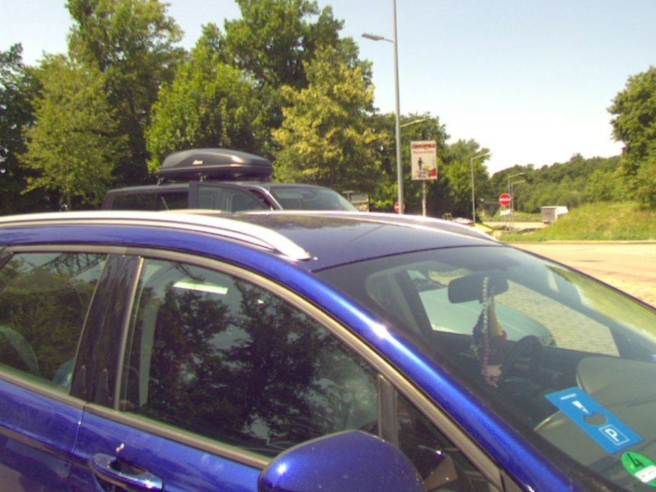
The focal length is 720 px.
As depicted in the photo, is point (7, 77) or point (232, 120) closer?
point (232, 120)

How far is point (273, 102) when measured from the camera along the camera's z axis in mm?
67013

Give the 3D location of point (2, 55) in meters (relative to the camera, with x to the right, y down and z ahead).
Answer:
(-19.74, -11.15, 42.08)

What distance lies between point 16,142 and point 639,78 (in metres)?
41.0

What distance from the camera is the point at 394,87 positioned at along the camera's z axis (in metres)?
27.1

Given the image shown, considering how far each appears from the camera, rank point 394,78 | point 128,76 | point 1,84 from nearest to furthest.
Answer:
point 394,78 → point 1,84 → point 128,76

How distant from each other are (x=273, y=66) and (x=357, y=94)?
48.3 metres

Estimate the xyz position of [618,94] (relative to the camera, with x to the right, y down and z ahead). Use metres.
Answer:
(19.80, -10.13, 50.08)

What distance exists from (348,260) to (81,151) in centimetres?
3164

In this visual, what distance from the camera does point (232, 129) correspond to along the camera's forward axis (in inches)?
1362

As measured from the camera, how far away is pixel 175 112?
35.5 metres

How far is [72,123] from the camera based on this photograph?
104 ft

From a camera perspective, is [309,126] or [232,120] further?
[232,120]

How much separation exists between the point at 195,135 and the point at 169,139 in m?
1.33

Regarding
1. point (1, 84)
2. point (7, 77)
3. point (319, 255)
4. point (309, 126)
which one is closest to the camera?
point (319, 255)

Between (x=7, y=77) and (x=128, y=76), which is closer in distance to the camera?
(x=7, y=77)

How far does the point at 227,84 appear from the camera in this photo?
35.8 meters

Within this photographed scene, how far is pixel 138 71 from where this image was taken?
166 feet

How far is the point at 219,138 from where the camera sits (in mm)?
34328

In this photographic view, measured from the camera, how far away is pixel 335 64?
2460 cm

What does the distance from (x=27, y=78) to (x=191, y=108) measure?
12627 millimetres

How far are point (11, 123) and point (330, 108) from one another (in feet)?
74.9

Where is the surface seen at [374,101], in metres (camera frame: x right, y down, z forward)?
(1.55, -4.73, 24.07)
